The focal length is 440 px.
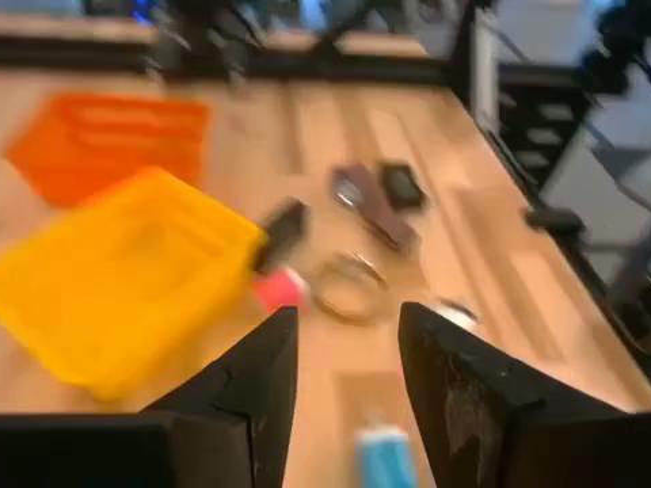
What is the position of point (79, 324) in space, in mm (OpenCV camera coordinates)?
(-174, 57, 303)

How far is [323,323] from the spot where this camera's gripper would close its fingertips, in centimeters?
22.4

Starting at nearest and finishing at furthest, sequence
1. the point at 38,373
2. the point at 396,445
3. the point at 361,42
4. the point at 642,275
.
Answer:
1. the point at 396,445
2. the point at 38,373
3. the point at 642,275
4. the point at 361,42

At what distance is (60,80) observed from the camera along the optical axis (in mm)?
549

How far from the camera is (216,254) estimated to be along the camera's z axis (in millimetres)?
346

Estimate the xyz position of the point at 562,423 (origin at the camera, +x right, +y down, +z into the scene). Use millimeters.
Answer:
(27, 20, 50)

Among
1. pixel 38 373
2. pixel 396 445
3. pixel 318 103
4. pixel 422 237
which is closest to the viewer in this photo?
pixel 396 445

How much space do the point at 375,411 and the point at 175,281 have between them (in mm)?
178

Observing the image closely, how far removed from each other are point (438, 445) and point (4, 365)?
0.30 meters

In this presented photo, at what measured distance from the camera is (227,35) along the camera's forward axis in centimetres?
58.6

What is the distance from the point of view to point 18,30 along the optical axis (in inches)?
24.05

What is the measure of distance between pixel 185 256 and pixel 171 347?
0.289 ft

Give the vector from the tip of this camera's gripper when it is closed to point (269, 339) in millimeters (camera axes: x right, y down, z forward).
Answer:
(-18, -2, -27)

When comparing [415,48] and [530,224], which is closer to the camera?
[530,224]

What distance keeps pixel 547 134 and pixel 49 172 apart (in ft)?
2.25

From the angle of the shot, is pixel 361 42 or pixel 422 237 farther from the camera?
pixel 361 42

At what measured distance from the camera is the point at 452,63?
622 millimetres

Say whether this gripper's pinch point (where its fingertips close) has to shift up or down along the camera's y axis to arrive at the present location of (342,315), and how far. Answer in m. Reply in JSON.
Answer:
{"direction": "down", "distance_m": 0.033}

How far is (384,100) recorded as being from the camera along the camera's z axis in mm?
596

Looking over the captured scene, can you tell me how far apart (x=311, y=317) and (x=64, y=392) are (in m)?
0.17

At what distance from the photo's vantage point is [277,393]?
2.86 inches

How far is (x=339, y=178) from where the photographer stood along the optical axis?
0.44 meters

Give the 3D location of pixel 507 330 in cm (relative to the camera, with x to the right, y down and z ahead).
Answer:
(14.2, 6.7, 34.4)

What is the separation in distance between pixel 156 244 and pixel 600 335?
36.7 cm

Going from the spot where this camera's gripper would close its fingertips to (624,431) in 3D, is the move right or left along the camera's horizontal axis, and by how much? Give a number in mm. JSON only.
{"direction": "right", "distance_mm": 21}

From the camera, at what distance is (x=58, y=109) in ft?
1.35
